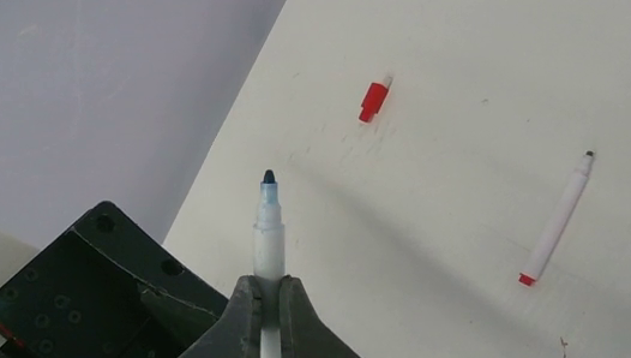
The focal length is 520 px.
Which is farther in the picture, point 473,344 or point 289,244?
point 289,244

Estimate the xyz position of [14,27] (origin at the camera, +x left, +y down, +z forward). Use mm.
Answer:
(339, -171, 573)

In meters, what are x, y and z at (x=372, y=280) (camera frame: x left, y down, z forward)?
(-0.043, 0.079, 0.399)

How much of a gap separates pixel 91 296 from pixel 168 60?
549 mm

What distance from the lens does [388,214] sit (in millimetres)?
411

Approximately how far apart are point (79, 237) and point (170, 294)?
42 millimetres

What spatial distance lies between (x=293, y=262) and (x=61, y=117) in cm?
37.4

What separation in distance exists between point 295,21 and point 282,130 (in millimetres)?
143

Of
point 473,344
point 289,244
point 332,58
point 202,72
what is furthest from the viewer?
point 202,72

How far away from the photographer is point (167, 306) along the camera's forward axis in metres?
0.19

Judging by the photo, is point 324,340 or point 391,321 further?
point 391,321

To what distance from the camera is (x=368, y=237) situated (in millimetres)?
417

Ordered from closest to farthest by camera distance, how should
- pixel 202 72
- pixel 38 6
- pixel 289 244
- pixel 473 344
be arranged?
pixel 473 344, pixel 289 244, pixel 38 6, pixel 202 72

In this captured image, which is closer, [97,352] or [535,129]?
[97,352]

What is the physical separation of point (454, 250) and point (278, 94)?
301 millimetres

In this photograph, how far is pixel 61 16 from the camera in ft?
1.96

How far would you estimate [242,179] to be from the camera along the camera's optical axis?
0.58 m

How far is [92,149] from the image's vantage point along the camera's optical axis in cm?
67.3

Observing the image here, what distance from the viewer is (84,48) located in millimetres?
623

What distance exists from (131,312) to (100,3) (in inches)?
20.77

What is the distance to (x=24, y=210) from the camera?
65.0 cm

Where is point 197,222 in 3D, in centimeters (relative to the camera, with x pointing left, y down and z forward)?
(14.4, 5.3, 61.9)

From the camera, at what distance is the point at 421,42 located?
453 mm
